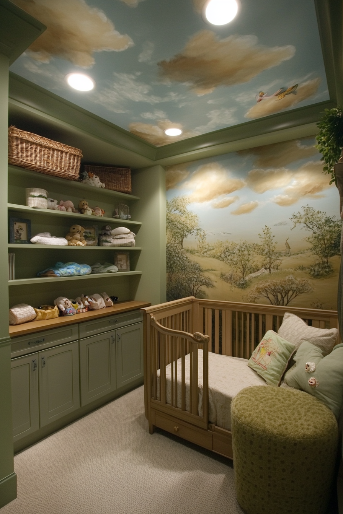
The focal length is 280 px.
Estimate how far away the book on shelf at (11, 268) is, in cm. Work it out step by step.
Opposite edges: (11, 252), (11, 280)
Actual size ≈ 22.2 cm
Size in the image = 280 - 252 = 28 px
Distance from the camera = focal length × actual size / size in the image = 280 × 22.2 / 28 = 222.0 cm
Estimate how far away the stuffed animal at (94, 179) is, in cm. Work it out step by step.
Opposite edges: (82, 176), (105, 184)
Actual size ≈ 24.4 cm
Size in the image = √((105 - 82)² + (184 - 176)²) = 24 px
Distance from the camera = focal length × actual size / size in the image = 280 × 24.4 / 24 = 284.7 cm
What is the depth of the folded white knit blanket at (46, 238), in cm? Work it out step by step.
Opposite edges: (31, 238), (67, 241)
Actual size ≈ 32.7 cm
Size in the image = √((67 - 31)² + (241 - 238)²) = 36 px
Distance from the camera = focal length × actual size / size in the image = 280 × 32.7 / 36 = 254.3 cm
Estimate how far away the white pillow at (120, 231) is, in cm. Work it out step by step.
Opposite edges: (110, 231), (129, 229)
Actual size ≈ 22.0 cm
Size in the image = √((129 - 110)² + (231 - 229)²) = 19 px
Distance from the camera = focal length × actual size / size in the image = 280 × 22.0 / 19 = 324.2 cm
